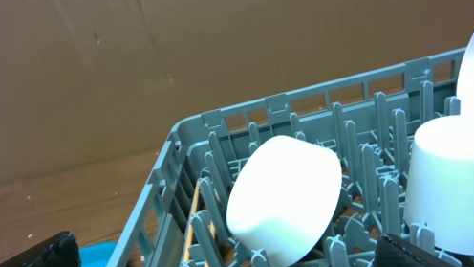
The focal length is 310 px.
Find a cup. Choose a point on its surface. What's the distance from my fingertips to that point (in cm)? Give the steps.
Where the fingertips would meet: pixel (224, 249), depth ≈ 9.5 cm
Cup: pixel (463, 173), depth ≈ 20.4 cm
Forward = object depth - fingertip depth = 20.4 - 9.5 = 10.9 cm
Right of the fingertips ≈ 15.8 cm
Down from the fingertips ≈ -1.0 cm
Distance = sqrt(forward^2 + right^2 + down^2) = sqrt(10.9^2 + 15.8^2 + (-1.0)^2) = 19.2 cm
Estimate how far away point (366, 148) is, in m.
0.277
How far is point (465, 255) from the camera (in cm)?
22.6
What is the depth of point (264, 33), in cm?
54.7
